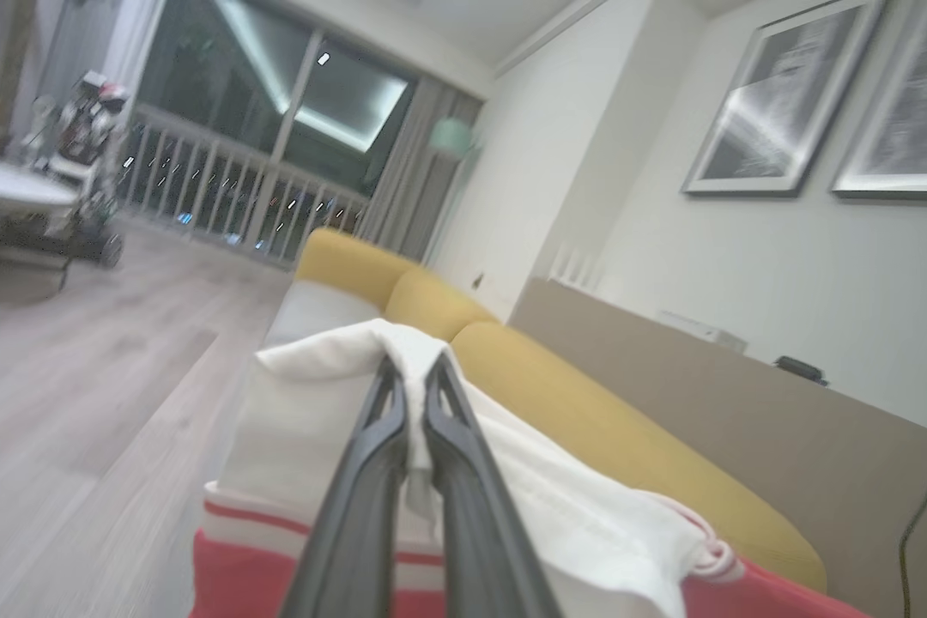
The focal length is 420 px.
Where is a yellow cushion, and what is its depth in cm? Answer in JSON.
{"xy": [571, 408], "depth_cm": 89.0}
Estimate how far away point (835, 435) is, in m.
0.652
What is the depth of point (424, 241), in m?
3.682
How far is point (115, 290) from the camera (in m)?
2.160
